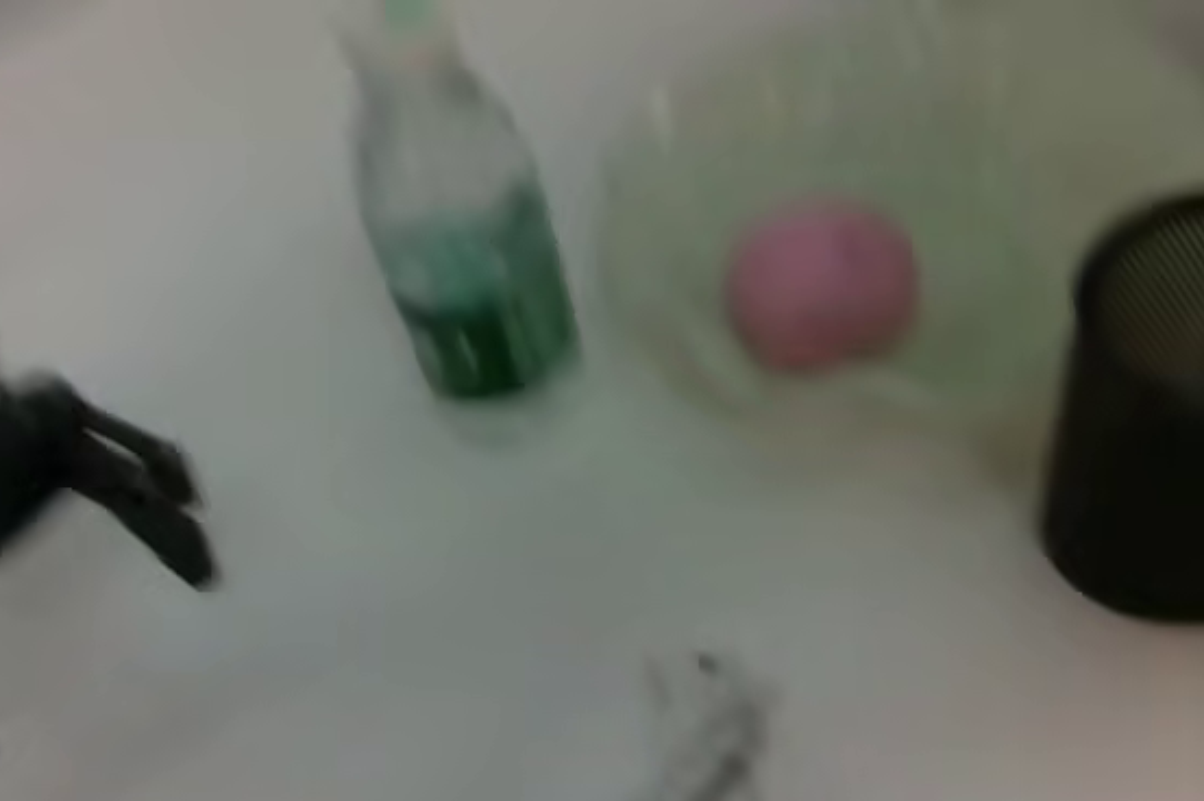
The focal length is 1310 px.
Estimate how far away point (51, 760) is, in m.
0.431
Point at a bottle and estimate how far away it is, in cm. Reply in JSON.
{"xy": [453, 212], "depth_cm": 40.9}
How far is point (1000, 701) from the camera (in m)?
0.388
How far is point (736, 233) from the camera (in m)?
0.507
